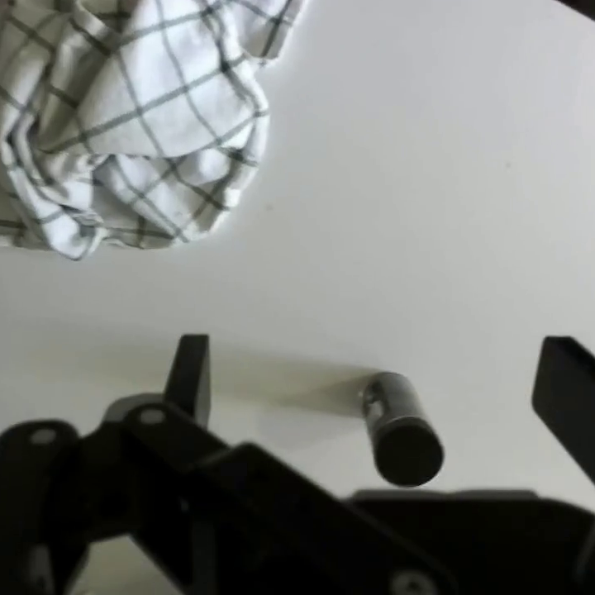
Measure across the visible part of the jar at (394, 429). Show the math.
Actual span ≈ 3.9 cm
Edge pixels: (369, 436), (428, 422)
Span in the image = √((428 − 369)² + (436 − 422)²) = 61 px
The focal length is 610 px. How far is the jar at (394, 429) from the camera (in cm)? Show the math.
Distance from the camera = focal length × actual span ÷ span in the image = 610 × 3.9 ÷ 61 = 39.0 cm
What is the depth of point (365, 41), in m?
0.404
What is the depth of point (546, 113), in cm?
40.9
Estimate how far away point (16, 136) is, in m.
0.364
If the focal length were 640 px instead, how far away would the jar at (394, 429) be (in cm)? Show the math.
Distance from the camera = focal length × actual span ÷ span in the image = 640 × 3.9 ÷ 61 = 40.9 cm
